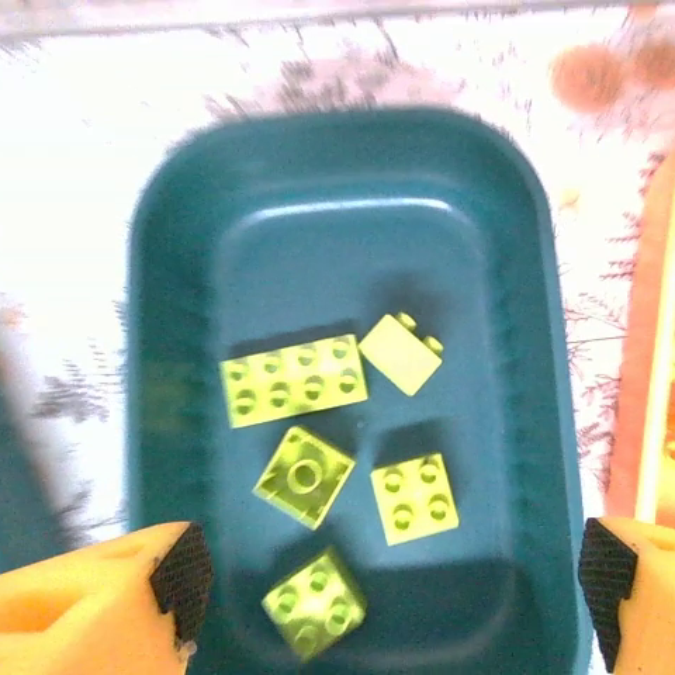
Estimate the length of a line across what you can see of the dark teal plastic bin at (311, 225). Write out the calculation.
Physical span: about 16.6 cm
Edge pixels: (128, 416), (568, 385)
Span in the image = sqrt((568 - 128)^2 + (416 - 385)^2) = 441 px
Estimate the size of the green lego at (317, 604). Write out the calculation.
Physical span: about 3.7 cm
Edge pixels: (279, 631), (353, 580)
Span in the image = sqrt((353 - 279)^2 + (631 - 580)^2) = 90 px
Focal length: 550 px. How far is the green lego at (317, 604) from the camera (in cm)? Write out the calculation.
Distance = focal length * physical span / span in the image = 550 * 3.7 / 90 = 22.6 cm
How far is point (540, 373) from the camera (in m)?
0.213
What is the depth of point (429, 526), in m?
0.235
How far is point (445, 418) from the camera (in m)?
0.258
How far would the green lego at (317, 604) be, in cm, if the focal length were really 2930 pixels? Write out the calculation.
Distance = focal length * physical span / span in the image = 2930 * 3.7 / 90 = 120.5 cm
